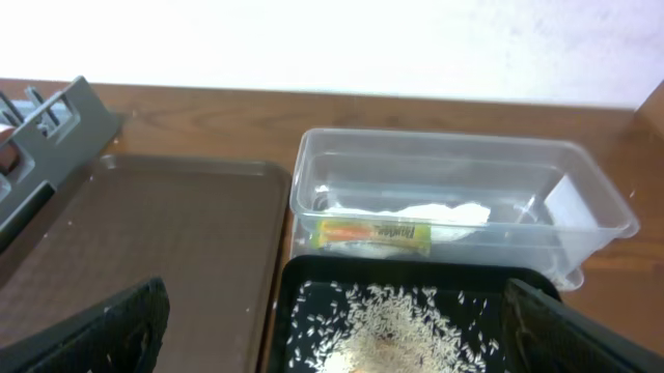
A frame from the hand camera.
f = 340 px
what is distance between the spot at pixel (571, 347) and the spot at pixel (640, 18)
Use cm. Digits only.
66.9

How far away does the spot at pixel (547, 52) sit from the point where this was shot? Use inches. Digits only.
21.7

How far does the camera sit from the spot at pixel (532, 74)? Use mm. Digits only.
580

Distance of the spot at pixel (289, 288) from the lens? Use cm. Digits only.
35.1

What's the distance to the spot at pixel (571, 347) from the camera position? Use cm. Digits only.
6.8

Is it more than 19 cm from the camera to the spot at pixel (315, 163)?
yes

